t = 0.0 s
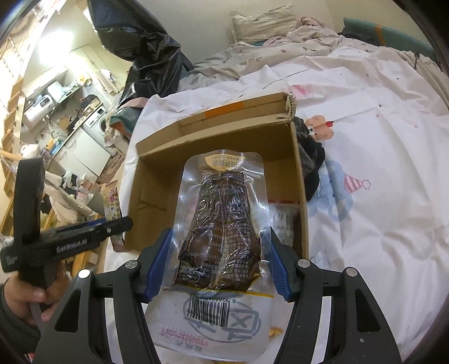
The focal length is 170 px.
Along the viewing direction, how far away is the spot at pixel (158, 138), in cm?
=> ~37.1 cm
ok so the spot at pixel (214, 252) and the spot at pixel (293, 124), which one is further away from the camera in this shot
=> The spot at pixel (293, 124)
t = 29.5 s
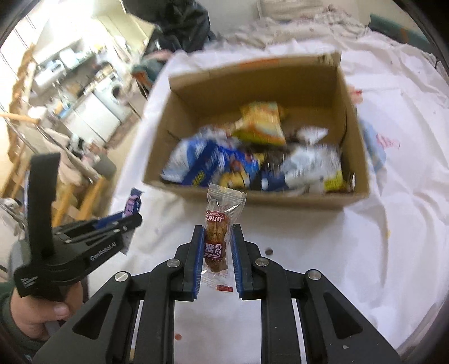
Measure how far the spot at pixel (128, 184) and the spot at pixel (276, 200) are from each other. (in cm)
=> ~38.1 cm
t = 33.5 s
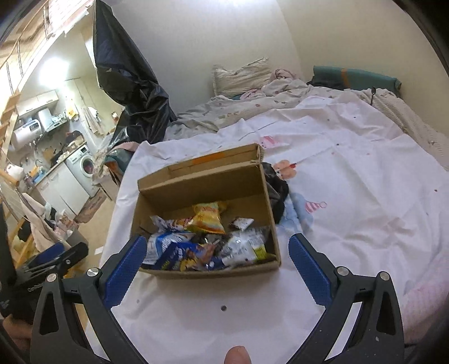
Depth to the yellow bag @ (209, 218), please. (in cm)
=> ~32.8 cm
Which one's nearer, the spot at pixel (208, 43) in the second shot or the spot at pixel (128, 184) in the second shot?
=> The spot at pixel (128, 184) in the second shot
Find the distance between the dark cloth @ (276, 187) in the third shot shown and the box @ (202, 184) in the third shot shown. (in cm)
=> ~17.9 cm
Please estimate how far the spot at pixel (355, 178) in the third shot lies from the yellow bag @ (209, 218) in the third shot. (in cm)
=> ~34.6 cm
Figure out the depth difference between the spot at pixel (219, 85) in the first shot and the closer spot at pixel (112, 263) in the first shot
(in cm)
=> ~34.8 cm
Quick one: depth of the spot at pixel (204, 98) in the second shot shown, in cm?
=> ~28.9 cm
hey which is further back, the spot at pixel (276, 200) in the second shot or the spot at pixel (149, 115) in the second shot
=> The spot at pixel (149, 115) in the second shot
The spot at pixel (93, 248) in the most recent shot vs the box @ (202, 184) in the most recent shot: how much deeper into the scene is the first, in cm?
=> ~92.7 cm
